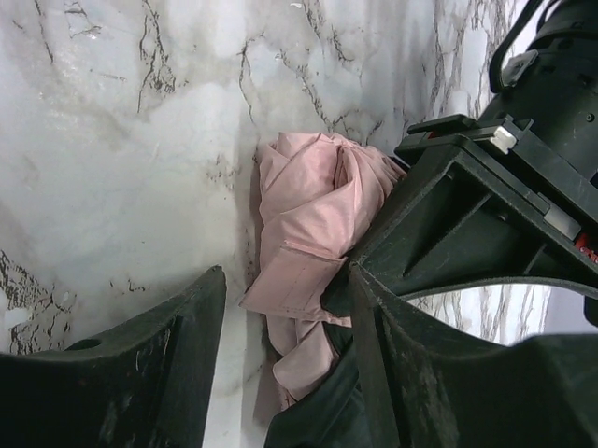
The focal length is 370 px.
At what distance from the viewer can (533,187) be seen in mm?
147

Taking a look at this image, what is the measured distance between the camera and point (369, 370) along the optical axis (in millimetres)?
106

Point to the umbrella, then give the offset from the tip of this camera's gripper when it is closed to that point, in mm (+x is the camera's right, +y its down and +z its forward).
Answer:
[313,200], offset (11, -29, -9)

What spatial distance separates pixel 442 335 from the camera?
7.8 centimetres

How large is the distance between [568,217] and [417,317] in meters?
0.108

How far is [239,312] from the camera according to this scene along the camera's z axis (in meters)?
0.167

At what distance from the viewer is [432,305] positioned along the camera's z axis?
0.291 metres

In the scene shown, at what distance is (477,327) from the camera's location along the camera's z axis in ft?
1.186

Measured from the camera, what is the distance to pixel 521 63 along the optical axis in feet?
0.539

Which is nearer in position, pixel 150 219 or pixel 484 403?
pixel 484 403

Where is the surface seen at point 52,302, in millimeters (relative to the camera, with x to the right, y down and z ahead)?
(-80, 25, 117)

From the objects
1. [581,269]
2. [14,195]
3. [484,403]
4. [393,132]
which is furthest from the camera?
[393,132]

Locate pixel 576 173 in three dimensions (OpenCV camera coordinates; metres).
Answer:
(0.106, -0.021, 0.140)

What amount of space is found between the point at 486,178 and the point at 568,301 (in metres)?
0.539

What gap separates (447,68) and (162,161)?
0.222 meters

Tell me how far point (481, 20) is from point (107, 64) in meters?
0.293

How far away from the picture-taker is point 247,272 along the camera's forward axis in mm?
167

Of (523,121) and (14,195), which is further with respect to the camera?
(523,121)
